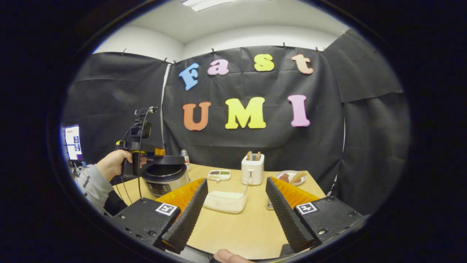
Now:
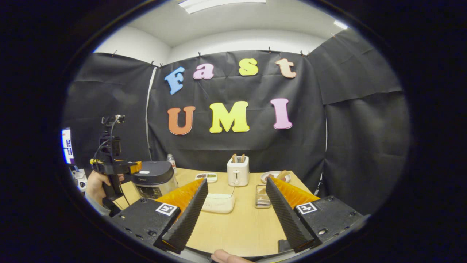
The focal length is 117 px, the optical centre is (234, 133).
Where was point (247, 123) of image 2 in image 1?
[264, 119]
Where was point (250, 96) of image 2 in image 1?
[266, 92]
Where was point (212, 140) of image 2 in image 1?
[228, 137]
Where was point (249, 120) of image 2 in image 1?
[266, 116]
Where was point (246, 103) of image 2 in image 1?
[262, 99]
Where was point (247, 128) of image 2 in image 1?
[264, 125]
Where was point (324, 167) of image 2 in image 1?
[340, 167]
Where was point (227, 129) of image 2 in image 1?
[243, 125]
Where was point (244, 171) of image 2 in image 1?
[258, 170]
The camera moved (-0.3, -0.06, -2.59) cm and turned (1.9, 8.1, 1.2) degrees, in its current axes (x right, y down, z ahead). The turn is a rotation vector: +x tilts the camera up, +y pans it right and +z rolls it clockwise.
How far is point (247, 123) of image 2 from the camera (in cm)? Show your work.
Same point in image 1: (264, 119)
Lens distortion: small
With the camera's turn undone = (264, 119) rotated by (-1.9, -8.1, -1.2) degrees = (247, 123)
Shift in x = 247 - 247 = 0 px, too small to triangulate
Depth ≈ 101.9 cm
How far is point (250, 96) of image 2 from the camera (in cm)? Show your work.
Same point in image 1: (266, 92)
Lens distortion: too large to triangulate
Depth ≈ 103.5 cm
